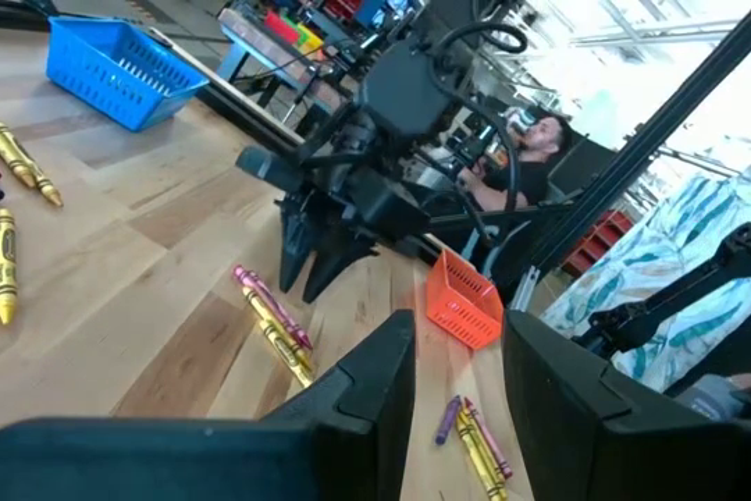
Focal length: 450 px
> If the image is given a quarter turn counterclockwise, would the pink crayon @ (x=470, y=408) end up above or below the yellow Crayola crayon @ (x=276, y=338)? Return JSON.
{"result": "above"}
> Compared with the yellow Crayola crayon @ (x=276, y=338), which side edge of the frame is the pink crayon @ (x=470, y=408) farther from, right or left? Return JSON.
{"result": "left"}
